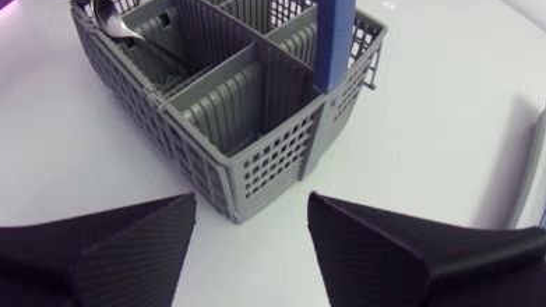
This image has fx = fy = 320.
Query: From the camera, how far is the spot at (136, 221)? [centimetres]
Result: 6.3 cm
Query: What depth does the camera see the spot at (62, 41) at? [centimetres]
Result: 35.3 cm
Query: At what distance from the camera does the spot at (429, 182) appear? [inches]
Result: 10.7 in
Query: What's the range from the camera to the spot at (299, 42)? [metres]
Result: 0.224 m
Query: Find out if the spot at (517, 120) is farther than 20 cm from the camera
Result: yes
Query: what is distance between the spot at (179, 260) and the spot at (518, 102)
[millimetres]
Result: 440 mm
